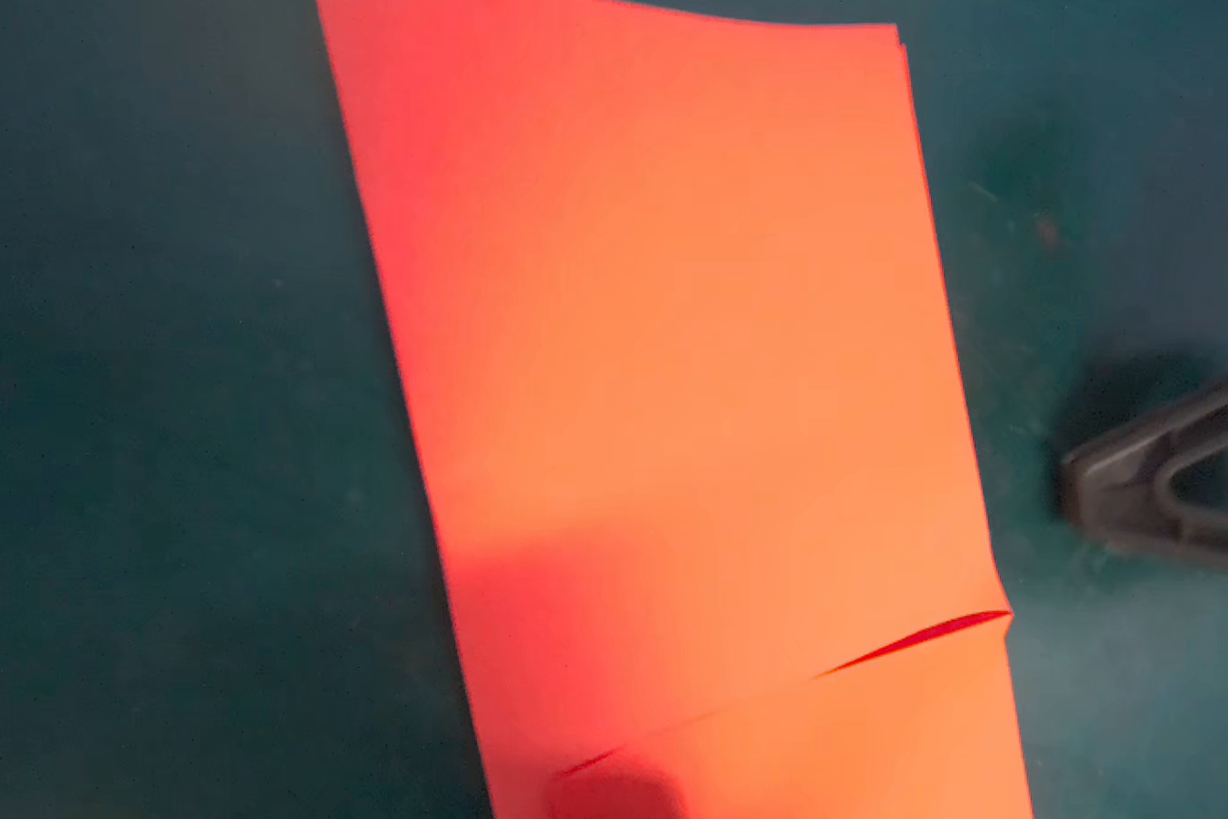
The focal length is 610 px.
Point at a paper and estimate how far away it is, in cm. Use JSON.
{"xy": [647, 192], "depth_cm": 9.7}
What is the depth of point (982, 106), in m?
0.119
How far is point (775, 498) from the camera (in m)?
0.102
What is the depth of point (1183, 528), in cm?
11.0
